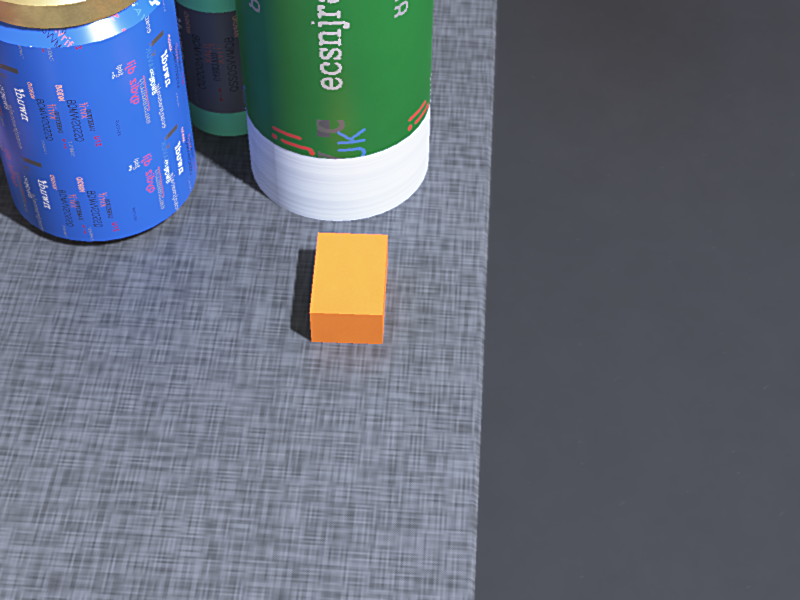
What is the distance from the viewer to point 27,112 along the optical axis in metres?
0.599

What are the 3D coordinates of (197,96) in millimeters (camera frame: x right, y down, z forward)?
(-100, -100, 698)

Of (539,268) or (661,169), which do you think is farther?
(661,169)

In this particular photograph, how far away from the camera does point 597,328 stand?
150.9 centimetres

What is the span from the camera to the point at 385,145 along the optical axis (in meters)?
0.645

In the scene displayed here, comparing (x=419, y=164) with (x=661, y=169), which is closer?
(x=419, y=164)

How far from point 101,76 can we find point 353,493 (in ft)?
0.660

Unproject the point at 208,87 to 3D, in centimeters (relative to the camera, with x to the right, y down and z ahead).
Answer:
(-9.3, -10.4, 68.9)

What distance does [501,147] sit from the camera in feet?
5.564

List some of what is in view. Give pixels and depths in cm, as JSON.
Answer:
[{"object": "block", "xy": [349, 288], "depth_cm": 61.8}]

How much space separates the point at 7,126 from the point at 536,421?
0.891 meters

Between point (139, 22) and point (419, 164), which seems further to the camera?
point (419, 164)

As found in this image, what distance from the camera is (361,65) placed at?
23.79 inches

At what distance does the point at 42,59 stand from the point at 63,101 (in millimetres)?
23

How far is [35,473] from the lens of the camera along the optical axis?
0.576 metres

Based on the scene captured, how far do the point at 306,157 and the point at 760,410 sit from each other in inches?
35.82

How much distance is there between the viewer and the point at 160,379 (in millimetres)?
609

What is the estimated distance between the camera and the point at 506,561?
131.9 centimetres
